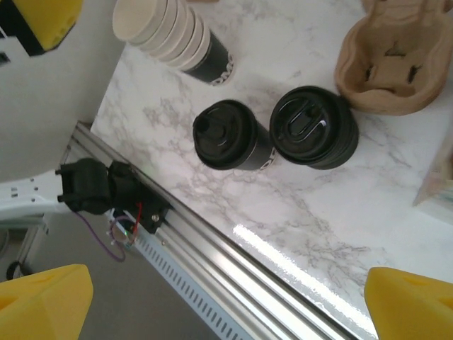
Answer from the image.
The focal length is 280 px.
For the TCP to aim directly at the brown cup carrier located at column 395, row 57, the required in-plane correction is 19.5 cm to the right and 6.0 cm up.
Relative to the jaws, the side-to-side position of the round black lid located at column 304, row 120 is 8.1 cm to the right.
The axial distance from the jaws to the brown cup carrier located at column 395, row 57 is 28.4 cm.
